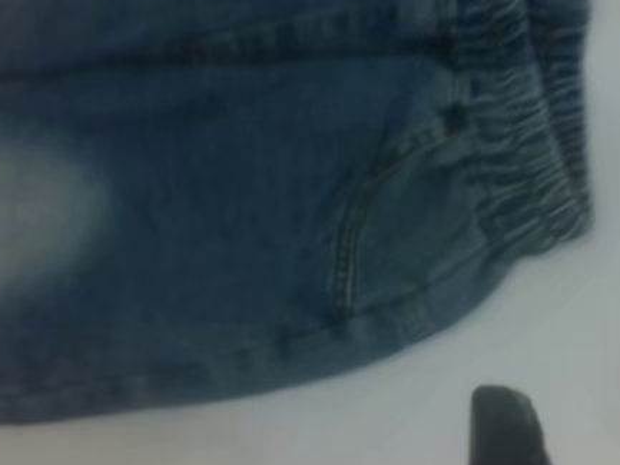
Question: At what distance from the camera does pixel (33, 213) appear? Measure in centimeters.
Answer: 49.4 cm

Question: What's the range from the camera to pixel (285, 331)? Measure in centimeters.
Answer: 42.4 cm

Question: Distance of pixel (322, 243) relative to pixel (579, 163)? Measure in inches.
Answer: 5.1 in

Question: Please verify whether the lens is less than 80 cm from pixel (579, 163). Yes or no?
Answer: Yes

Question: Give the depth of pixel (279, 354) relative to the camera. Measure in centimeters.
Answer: 42.2 cm

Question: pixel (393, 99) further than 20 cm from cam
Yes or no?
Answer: Yes

